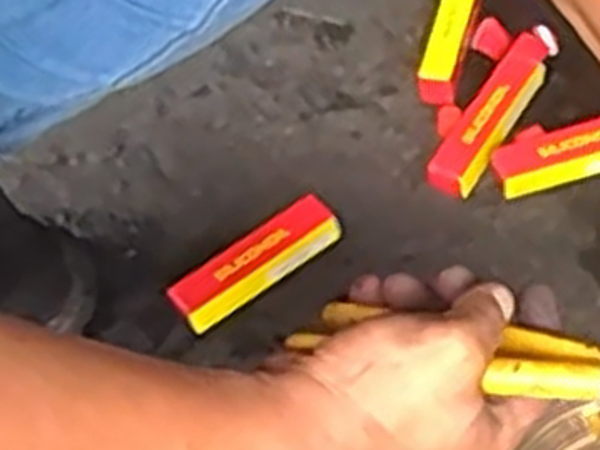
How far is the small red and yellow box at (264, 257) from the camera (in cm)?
71.3
